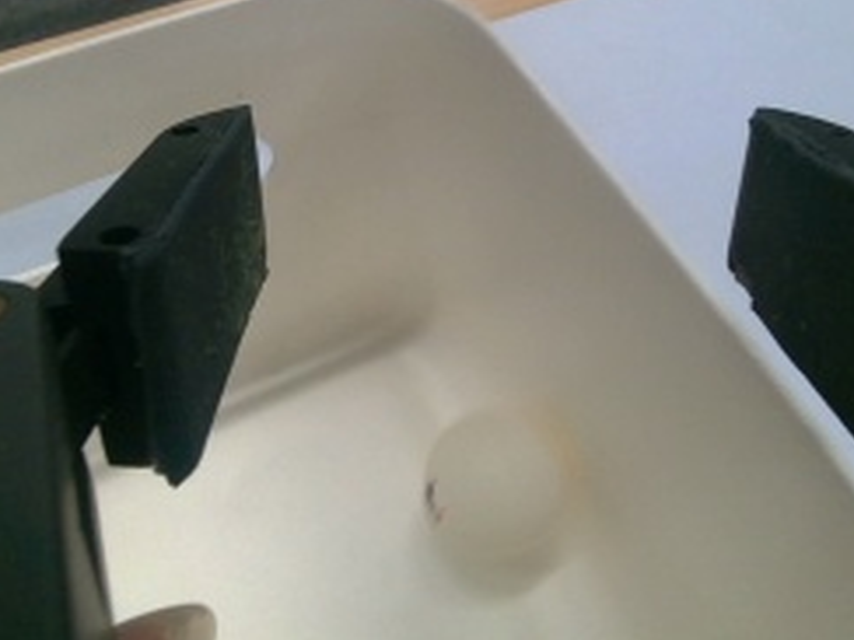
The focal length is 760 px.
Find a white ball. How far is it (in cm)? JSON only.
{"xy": [495, 494], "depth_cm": 24.2}
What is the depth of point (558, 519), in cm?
23.5
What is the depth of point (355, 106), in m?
0.188
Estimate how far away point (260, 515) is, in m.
0.245
